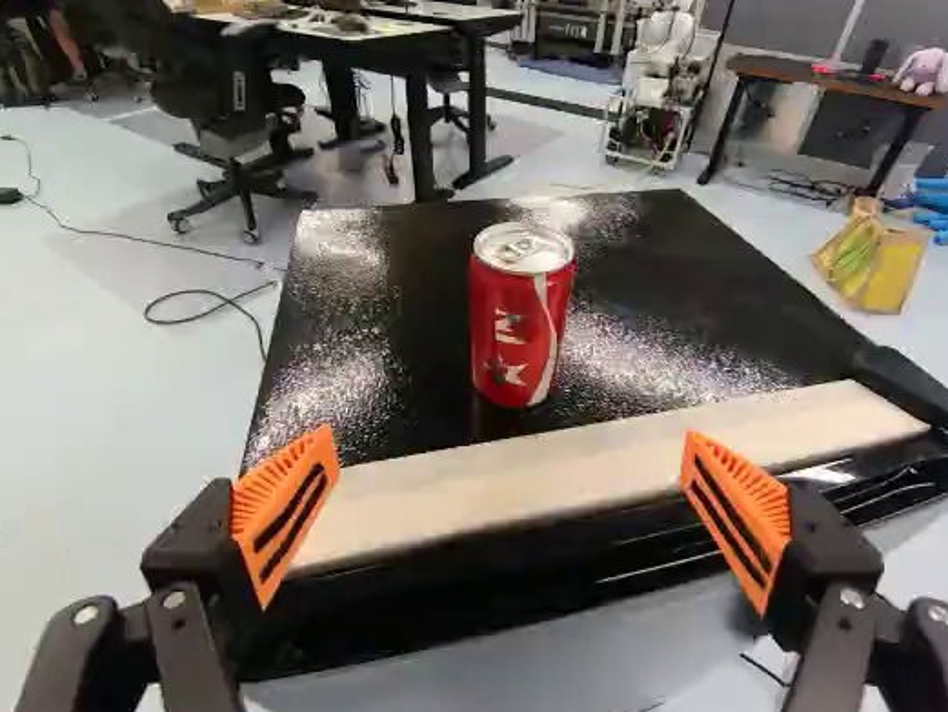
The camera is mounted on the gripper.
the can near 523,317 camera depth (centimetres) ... 24.1
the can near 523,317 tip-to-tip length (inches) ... 4.5
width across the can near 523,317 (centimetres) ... 5.7
